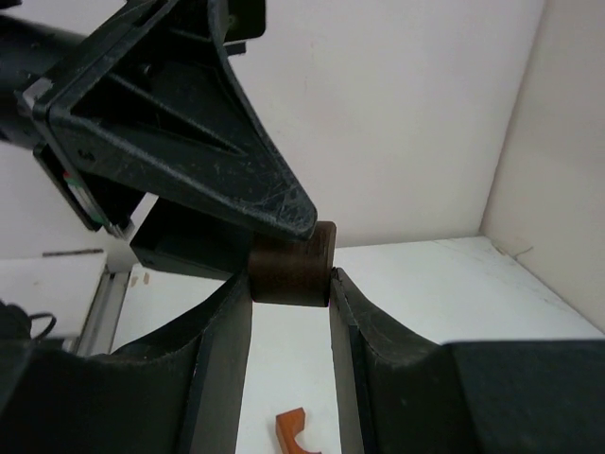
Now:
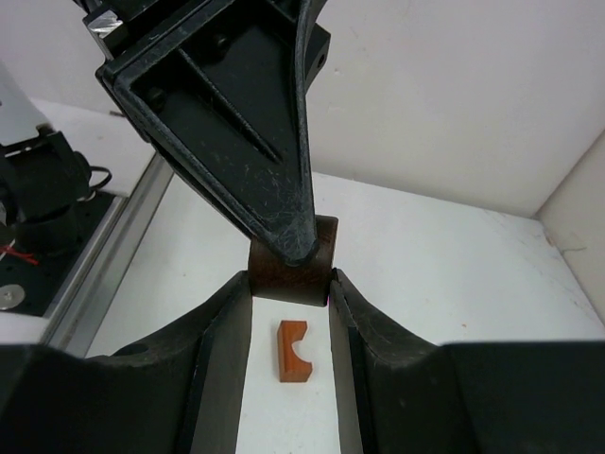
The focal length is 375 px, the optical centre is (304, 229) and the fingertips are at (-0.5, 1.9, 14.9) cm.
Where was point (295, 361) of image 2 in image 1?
[300, 451]
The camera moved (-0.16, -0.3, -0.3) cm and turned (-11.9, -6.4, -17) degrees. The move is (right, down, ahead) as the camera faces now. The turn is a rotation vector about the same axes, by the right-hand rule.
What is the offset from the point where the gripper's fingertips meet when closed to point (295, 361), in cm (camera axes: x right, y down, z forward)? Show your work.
Match in image 1: (300, 451)
Lens distortion: small
Without the rotation = (300, 451) rotated by (11.9, 6.4, 17) degrees = (292, 353)
Disparity in y = 353 - 361 = -8 px, too small to triangulate
Estimated depth: about 38.5 cm
Right of the camera = (x - centre x) * depth / focal length = (295 - 304) * 38.5 / 375 = -0.9 cm
Down from the camera = (y - centre y) * depth / focal length = (361 - 229) * 38.5 / 375 = 13.6 cm
Offset = (right, down, depth) - fingertips = (-0.9, 13.6, 38.5) - (-0.5, 1.9, 14.9) = (-0.4, 11.7, 23.6) cm
Is that point where the fingertips would close? no
